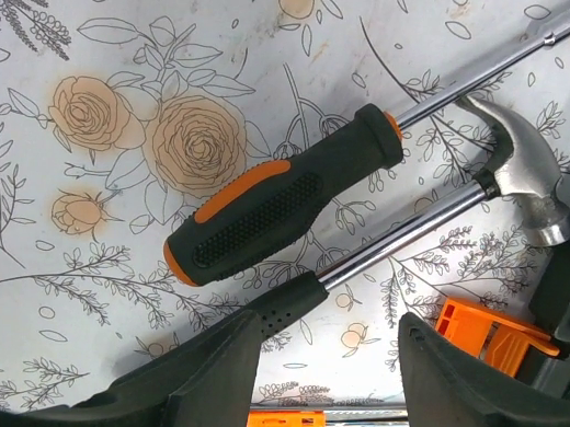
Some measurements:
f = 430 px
Question: If a plate must go to the left of both the large screwdriver at 273,203 and the orange latch at 465,322 in the image, which one must it go beside, the large screwdriver at 273,203 or the orange latch at 465,322?
Answer: the large screwdriver

Question: Horizontally in the camera view, the space between the hammer at 522,170 and the large screwdriver at 273,203 lies on which side of the large screwdriver at 273,203, left or right?
Answer: right

Question: Sliding a ruler held flat across the picture from its top edge downward, which of the orange latch at 465,322 or the hammer at 522,170 does the ruler reach first?
Answer: the hammer

